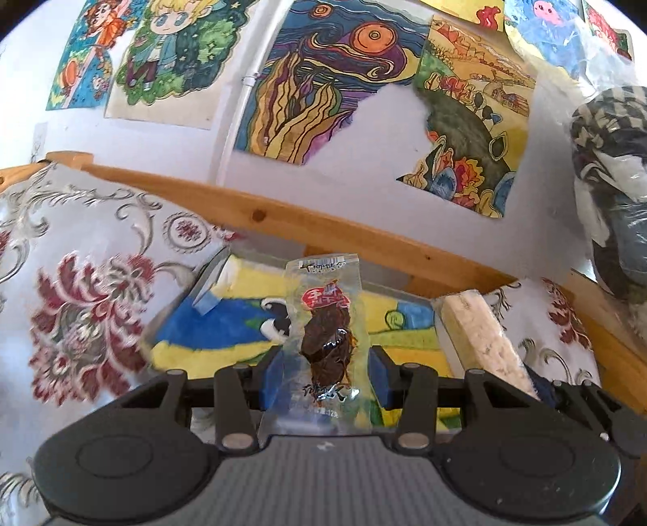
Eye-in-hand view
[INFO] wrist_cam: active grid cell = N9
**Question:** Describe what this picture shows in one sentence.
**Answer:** A black gripper faces a clear packet with a dark brown item inside and a pale wrapped bar, with floral fabric, a wooden rail and colourful drawings on a white wall behind them.

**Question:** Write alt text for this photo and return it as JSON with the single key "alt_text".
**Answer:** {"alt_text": "Black gripper in front of a clear snack packet and a pale wrapped bar, with floral fabric, a wooden rail and colourful drawings on a white wall."}

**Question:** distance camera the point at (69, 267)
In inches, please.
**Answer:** It's 9.2 in away.

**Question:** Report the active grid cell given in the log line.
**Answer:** The active grid cell is N9.

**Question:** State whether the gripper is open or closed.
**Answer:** The gripper is open.

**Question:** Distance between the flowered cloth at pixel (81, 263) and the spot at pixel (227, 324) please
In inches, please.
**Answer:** 7.6 in

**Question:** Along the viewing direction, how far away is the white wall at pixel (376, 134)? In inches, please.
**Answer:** 18.7 in from the camera.

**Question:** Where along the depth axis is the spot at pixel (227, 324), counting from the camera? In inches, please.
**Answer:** Its depth is about 13.6 in.

